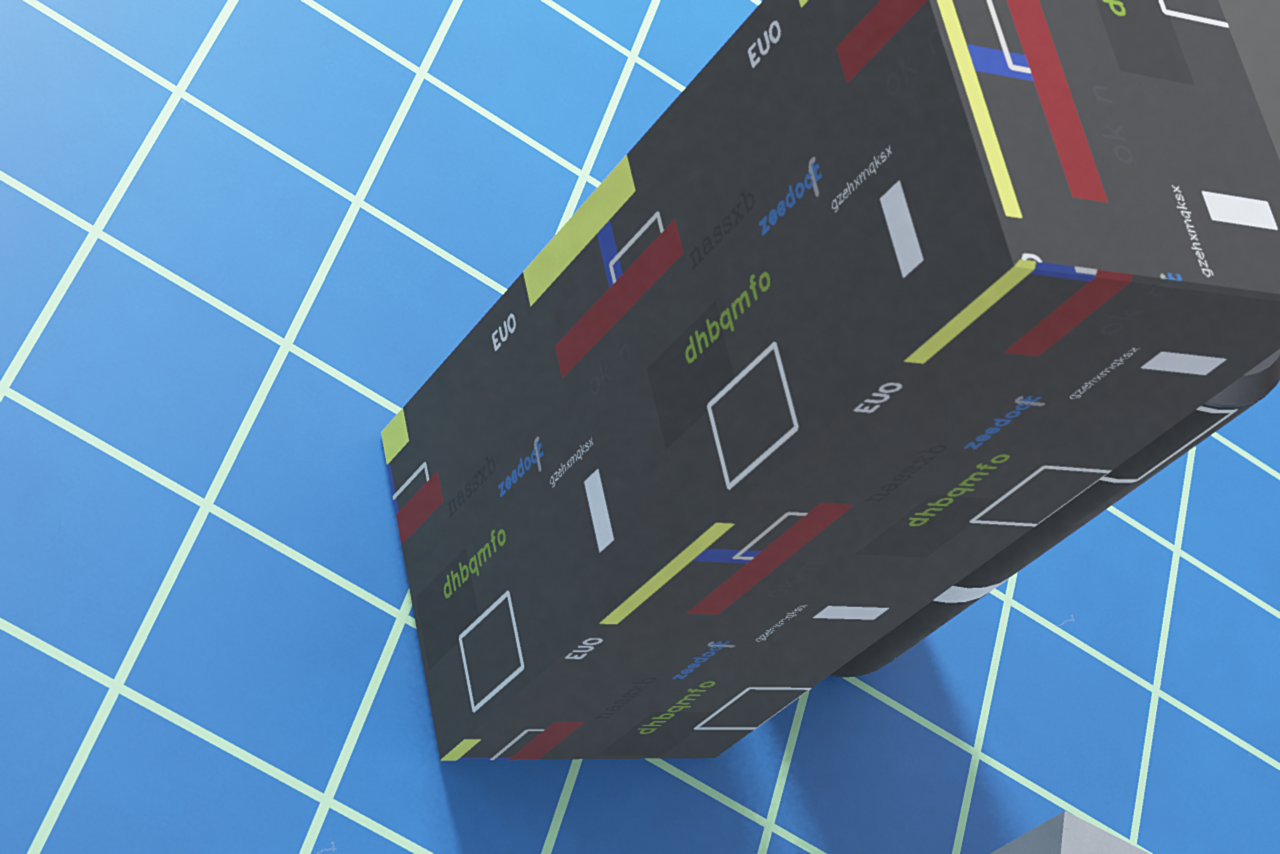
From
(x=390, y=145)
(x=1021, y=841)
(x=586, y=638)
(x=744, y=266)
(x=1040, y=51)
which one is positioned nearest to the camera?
(x=1040, y=51)

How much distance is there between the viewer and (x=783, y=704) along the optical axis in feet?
1.621

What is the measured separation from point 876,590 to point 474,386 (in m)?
0.091

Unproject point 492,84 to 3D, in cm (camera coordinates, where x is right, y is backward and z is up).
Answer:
(-3.5, -58.1, 8.2)

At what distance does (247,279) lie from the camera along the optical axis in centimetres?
51.6

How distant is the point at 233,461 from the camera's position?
492 mm

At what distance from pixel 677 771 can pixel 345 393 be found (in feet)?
0.347

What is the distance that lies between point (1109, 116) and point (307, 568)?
0.196 metres

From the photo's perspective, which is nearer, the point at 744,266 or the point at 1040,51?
the point at 1040,51

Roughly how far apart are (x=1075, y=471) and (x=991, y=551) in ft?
0.103

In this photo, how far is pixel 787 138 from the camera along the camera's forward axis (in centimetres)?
39.4

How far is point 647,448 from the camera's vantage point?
1.391 ft

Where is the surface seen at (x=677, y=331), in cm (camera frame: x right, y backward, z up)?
(0.6, -41.8, 1.6)

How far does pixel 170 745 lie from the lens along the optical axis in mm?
454

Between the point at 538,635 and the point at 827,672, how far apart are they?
0.065 meters

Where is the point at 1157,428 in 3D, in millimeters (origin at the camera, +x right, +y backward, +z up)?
(87, -407, 0)

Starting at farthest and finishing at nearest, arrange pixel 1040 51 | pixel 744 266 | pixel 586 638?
pixel 586 638
pixel 744 266
pixel 1040 51

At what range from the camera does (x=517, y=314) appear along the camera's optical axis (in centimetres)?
46.6

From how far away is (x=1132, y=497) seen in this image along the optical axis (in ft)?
2.054

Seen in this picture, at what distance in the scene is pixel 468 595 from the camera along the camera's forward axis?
1.560 ft

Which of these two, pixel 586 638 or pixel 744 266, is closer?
pixel 744 266

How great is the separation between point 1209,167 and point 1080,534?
0.240 meters
